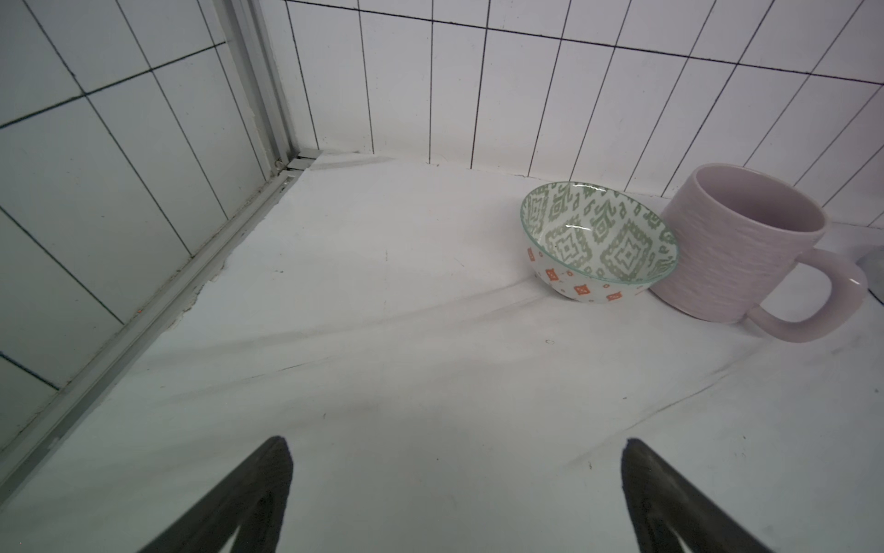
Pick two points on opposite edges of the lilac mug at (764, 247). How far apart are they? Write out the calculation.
Real size ≈ 10.0 cm
Edge pixels: (747, 316), (782, 181)
Size in the image = √((782 − 747)² + (316 − 181)²) = 139 px
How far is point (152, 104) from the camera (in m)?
0.25
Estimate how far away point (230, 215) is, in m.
0.34
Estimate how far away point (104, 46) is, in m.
0.22
